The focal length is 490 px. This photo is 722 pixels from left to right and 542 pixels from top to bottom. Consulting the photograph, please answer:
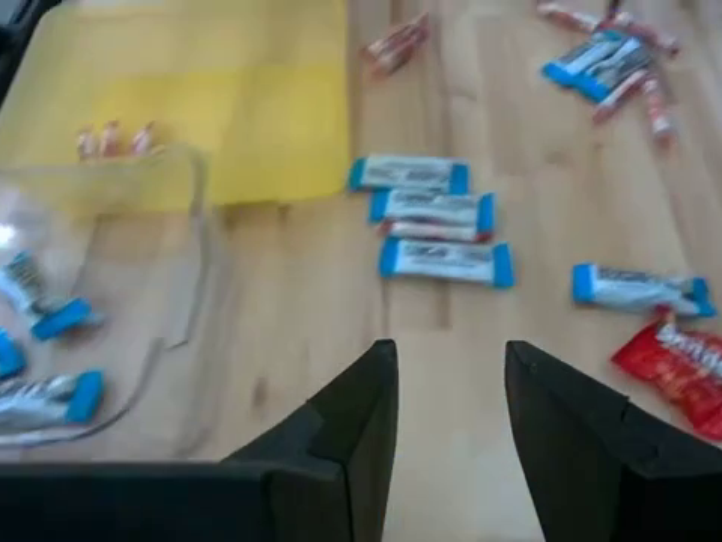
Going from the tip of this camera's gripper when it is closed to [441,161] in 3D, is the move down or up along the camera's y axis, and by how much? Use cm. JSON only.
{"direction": "up", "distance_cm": 10.8}

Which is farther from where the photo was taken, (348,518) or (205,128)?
(205,128)

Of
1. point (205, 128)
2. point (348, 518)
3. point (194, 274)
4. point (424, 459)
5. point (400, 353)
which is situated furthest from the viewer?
point (205, 128)

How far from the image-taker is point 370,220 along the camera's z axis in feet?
1.248

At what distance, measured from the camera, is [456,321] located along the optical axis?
333 mm

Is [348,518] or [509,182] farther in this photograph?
[509,182]

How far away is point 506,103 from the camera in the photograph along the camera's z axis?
0.433 meters

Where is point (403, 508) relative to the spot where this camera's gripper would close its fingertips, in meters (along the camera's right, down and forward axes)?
(0.004, 0.118, 0.172)

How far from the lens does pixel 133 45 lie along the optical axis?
476mm

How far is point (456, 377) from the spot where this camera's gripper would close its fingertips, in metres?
0.216

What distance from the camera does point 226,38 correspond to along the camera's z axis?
1.561 feet

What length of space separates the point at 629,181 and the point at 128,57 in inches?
18.39

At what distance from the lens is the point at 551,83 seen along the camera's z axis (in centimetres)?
44.1

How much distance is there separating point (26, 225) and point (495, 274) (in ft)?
1.220

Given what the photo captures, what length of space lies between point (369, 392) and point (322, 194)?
1.090ft

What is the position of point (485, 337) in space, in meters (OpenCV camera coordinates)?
(0.085, 0.046, 0.325)

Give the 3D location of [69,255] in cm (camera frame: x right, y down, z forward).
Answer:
(-22.2, -1.2, 39.5)

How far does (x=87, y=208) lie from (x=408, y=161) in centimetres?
25.4

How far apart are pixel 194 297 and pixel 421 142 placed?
0.223m

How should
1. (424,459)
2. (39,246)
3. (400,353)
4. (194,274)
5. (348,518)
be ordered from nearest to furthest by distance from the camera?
(348,518) < (424,459) < (400,353) < (194,274) < (39,246)

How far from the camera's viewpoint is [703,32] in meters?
0.459

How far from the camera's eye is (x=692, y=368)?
284 millimetres

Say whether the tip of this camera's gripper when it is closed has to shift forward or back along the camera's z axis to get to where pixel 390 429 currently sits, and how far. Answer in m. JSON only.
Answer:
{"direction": "back", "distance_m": 0.018}

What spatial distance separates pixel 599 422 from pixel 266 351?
0.291 m

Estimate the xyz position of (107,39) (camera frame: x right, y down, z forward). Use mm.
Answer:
(-231, -212, 469)

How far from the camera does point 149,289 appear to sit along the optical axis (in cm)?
37.2

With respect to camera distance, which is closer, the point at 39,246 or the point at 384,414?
the point at 384,414
